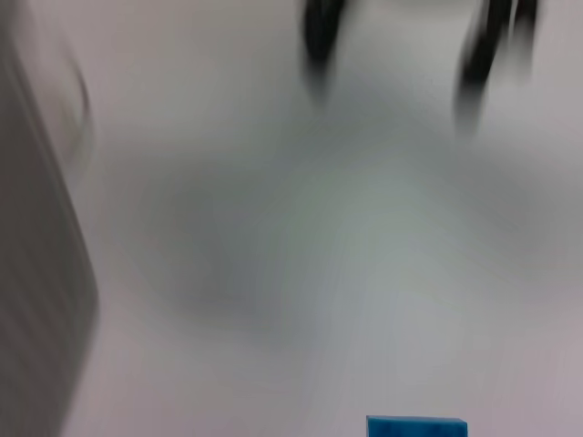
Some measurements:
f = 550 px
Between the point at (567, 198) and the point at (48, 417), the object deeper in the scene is the point at (567, 198).
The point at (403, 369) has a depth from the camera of 0.324 m.
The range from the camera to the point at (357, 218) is 0.362 m.
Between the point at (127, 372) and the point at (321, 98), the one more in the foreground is the point at (127, 372).
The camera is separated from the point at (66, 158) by 0.360 m.
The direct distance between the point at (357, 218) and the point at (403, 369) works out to 0.098 m.
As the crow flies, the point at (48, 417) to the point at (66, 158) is 0.166 m.
